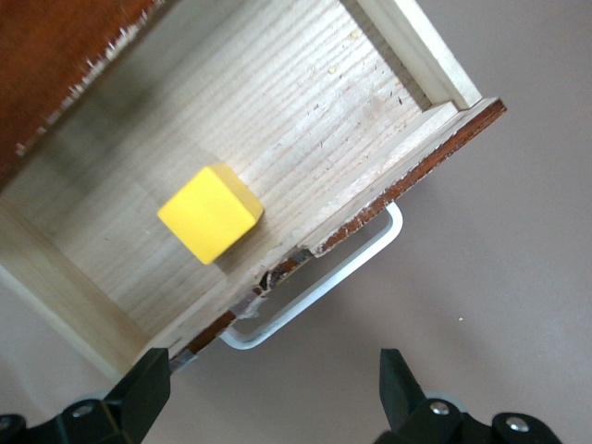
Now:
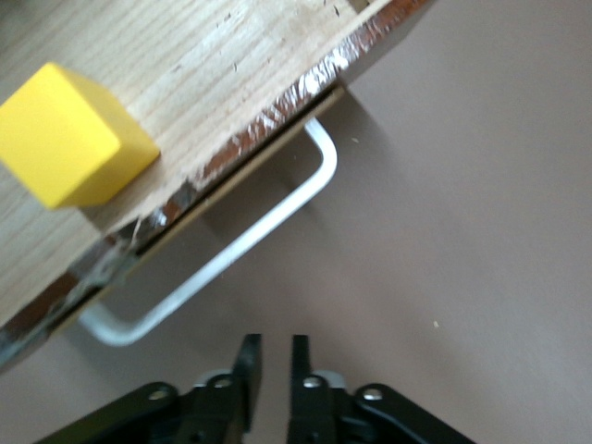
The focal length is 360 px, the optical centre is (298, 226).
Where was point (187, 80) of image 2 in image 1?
[284, 155]
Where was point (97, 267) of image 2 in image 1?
[248, 308]
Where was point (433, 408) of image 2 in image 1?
[456, 381]
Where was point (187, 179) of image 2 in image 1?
[307, 249]
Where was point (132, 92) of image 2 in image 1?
[243, 164]
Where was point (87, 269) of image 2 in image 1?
[242, 309]
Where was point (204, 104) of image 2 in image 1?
[298, 173]
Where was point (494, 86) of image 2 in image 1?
[518, 123]
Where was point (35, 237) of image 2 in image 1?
[171, 270]
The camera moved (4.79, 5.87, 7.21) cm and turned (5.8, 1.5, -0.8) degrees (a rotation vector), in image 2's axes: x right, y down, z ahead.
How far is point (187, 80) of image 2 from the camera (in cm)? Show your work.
In image 1: (284, 155)
Lens distortion: small
With the camera's turn undone = (284, 155) rotated by (-5.8, -1.5, 0.8) degrees = (276, 192)
Parallax in y = 192 - 80 = 112 px
Pixels from centre = 192 - 226 = -34 px
Depth = (focal length × move down - pixels from centre × move ahead) / parallax = (360 × 5.87 - (-34) × 7.21) / 112 = (2113.2 - (-245.14)) / 112 = 2358.34 / 112 = 21.1 cm
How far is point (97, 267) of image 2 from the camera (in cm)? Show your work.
In image 1: (248, 308)
Lens distortion: small
With the camera's turn undone = (248, 308) rotated by (-5.8, -1.5, 0.8) degrees = (235, 347)
Parallax in x = 235 - 97 = 138 px
Pixels from centre = 235 - 298 = -63 px
Depth = (focal length × move right - pixels from centre × move ahead) / parallax = (360 × 4.79 - (-63) × 7.21) / 138 = (1724.4 - (-454.23)) / 138 = 2178.63 / 138 = 15.8 cm
